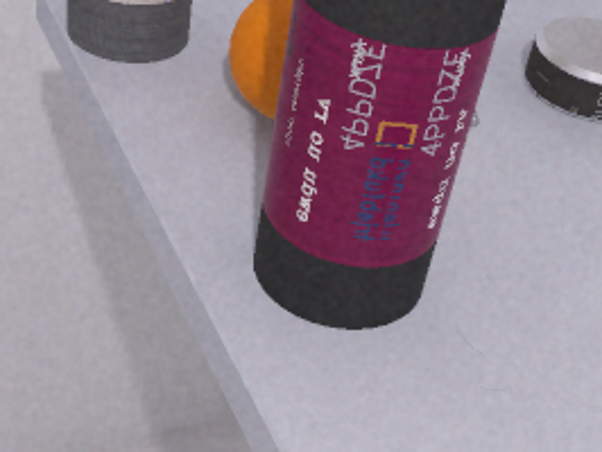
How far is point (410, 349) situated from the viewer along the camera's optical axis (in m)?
0.533

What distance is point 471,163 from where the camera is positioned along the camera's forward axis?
66.5 cm

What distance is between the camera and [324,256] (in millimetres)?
511

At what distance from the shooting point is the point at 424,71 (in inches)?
17.67

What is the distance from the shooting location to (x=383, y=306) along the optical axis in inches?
20.99

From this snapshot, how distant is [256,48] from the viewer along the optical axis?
624 millimetres

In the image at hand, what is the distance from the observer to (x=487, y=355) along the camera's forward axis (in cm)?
53.7

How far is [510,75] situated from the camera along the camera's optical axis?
0.755 meters

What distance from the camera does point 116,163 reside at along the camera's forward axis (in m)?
0.644

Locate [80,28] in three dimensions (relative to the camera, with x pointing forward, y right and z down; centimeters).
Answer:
(69.1, -13.3, -11.9)
